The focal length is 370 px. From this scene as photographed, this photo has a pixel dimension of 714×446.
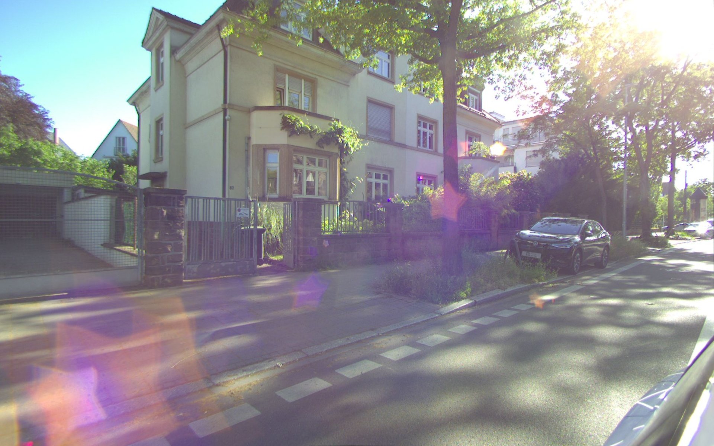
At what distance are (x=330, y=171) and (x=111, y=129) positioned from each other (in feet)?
170

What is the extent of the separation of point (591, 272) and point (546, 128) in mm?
9314

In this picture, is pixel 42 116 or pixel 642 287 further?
pixel 42 116

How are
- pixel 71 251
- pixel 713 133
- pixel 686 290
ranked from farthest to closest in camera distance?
pixel 713 133
pixel 71 251
pixel 686 290

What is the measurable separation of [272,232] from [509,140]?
121ft

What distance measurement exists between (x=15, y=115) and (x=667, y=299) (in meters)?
48.8

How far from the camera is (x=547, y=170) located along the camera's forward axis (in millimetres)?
28143

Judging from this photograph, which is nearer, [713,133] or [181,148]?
[181,148]

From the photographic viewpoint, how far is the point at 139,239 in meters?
6.87

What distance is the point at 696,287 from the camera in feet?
27.8

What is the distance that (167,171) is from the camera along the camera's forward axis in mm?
15886

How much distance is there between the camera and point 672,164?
33482 millimetres

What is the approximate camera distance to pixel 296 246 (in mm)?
9402

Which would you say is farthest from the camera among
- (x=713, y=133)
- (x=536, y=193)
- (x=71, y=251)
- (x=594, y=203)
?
(x=713, y=133)

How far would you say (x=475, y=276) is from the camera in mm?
7881

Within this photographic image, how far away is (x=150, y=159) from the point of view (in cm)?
1784

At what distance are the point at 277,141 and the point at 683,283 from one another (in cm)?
1229

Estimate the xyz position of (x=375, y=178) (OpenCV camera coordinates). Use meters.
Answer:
(1.14, -1.92, 18.54)

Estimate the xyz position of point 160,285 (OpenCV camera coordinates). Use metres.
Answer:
(-3.59, 1.20, 6.92)

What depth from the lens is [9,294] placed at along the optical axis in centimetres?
569

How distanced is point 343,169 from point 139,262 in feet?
35.1

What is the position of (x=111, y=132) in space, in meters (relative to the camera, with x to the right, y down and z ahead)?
(-34.67, -12.02, 53.09)

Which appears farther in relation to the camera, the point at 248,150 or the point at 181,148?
the point at 181,148
